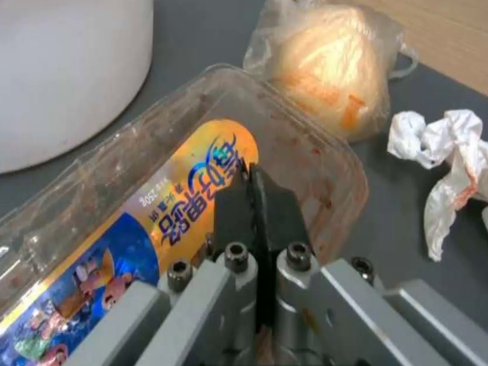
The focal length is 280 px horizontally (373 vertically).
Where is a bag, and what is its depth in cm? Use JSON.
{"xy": [327, 53], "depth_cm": 17.5}
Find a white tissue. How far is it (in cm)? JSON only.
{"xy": [449, 139], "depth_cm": 15.4}
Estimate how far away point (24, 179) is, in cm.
17.8
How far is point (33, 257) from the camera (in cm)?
15.1
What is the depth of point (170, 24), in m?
0.277
